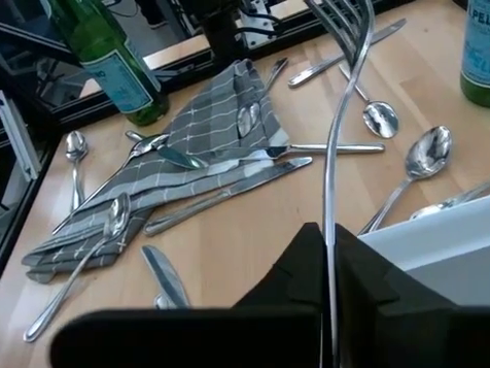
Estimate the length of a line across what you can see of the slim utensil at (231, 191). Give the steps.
Physical size ≈ 21.1 cm
Opposite edges: (144, 232), (306, 158)
Size in pixels = √((306 - 144)² + (232 - 158)²) = 178 px
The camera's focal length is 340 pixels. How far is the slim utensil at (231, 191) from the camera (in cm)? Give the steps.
Distance = focal length · physical size / size in pixels = 340 · 21.1 / 178 = 40.3 cm
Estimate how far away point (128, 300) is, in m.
0.348
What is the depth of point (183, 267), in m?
0.355
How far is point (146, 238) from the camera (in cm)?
39.5
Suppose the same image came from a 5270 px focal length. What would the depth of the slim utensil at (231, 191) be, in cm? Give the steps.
Distance = focal length · physical size / size in pixels = 5270 · 21.1 / 178 = 624.7 cm
